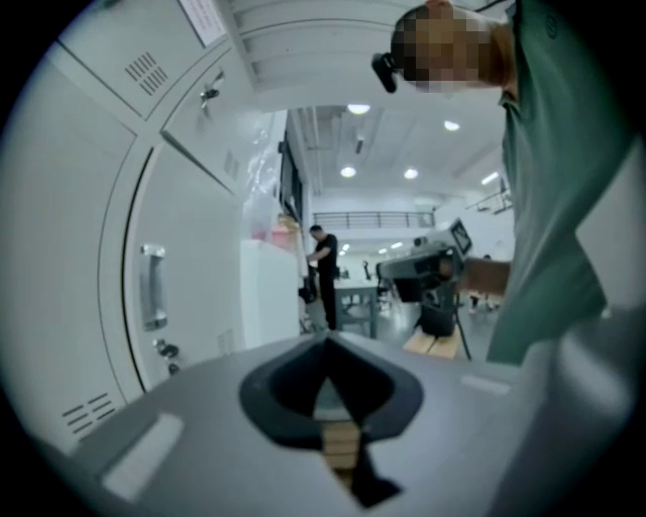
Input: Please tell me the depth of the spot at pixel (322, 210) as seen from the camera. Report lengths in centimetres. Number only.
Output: 563.3
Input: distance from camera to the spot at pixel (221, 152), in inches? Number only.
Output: 10.6
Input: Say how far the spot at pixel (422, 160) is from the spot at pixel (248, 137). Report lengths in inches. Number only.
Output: 220.1
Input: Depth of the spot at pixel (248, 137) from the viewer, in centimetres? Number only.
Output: 37.5
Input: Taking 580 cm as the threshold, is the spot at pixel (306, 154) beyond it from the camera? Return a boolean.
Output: false
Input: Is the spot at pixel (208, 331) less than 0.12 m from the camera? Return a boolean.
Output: false
